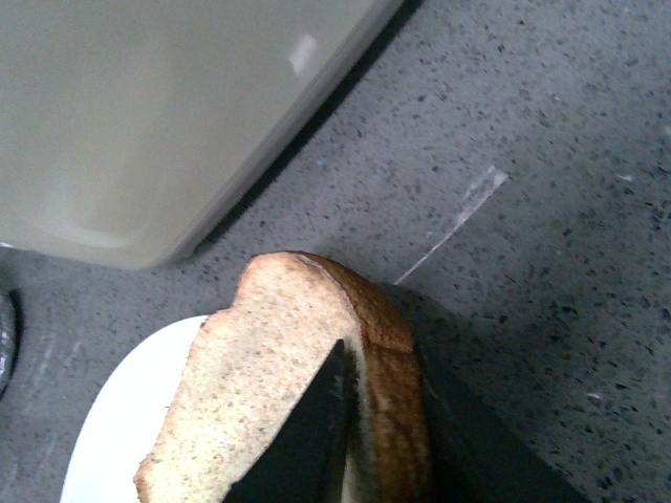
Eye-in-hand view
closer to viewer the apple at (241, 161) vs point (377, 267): not in this picture
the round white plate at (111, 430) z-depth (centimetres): 20.1
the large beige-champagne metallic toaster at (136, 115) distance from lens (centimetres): 12.8
